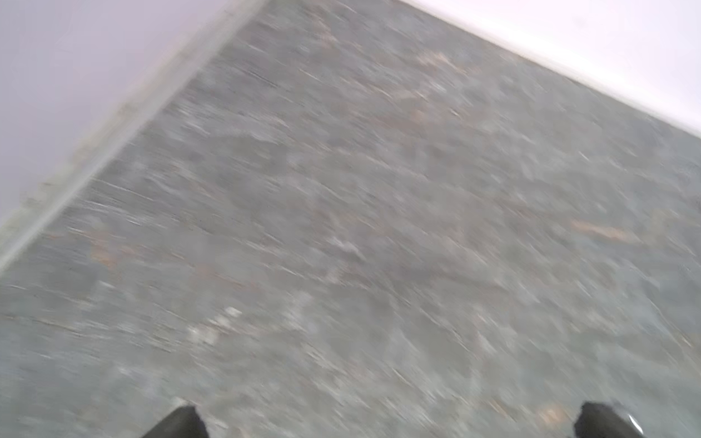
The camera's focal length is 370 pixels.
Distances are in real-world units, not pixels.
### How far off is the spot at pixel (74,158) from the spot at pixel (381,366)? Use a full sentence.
Measured point to point, the spot at pixel (381,366) and the spot at pixel (74,158) are 314 millimetres apart.

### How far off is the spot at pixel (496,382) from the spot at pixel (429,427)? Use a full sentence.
Measured point to point, the spot at pixel (429,427) and the spot at pixel (496,382) are 63 millimetres apart.

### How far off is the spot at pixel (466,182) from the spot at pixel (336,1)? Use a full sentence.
Measured point to point, the spot at pixel (336,1) and the spot at pixel (466,182) are 274 millimetres apart.

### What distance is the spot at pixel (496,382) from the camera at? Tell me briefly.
The depth of the spot at pixel (496,382) is 284 millimetres.

